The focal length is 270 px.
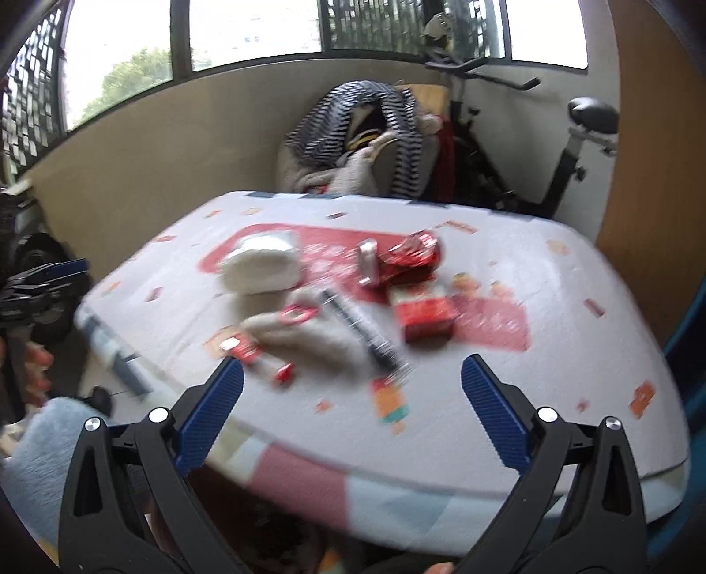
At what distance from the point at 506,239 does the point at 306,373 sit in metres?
0.389

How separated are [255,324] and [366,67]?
136.8cm

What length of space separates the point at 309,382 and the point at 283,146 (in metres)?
1.043

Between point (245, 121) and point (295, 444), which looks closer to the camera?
point (295, 444)

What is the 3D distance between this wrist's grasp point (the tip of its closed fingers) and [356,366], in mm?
115

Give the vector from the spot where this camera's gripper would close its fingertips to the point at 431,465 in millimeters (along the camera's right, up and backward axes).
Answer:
(55, -94, -28)

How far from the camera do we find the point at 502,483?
0.132 metres

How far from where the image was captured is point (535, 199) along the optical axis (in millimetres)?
1003

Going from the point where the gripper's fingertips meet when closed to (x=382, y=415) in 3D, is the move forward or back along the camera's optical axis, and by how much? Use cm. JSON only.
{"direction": "forward", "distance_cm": 6.7}

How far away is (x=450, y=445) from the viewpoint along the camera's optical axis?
0.167m

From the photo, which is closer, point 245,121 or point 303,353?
point 303,353

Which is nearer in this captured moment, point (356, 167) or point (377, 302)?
point (377, 302)

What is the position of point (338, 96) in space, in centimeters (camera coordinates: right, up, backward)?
(-5.5, 69.5, -83.7)

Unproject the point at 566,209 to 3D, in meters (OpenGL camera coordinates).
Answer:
(0.910, 0.313, -0.865)

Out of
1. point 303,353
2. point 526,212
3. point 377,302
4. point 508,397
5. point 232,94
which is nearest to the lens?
point 508,397

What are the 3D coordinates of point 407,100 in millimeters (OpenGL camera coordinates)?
(187, 636, -775)

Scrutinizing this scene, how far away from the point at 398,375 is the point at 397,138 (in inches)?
27.25

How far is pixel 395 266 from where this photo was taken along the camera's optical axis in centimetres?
28.4

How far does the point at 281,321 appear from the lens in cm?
24.3

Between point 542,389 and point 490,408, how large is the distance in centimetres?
17.1

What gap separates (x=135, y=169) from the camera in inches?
32.35

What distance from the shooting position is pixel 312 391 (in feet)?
0.720

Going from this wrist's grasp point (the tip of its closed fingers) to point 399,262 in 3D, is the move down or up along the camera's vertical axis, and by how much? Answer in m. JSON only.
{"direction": "up", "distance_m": 0.059}

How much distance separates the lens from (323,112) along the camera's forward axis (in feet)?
2.933

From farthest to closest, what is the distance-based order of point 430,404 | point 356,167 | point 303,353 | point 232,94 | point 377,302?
point 232,94 → point 356,167 → point 377,302 → point 303,353 → point 430,404

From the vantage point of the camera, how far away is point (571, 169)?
2.009ft

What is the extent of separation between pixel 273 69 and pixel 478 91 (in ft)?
3.283
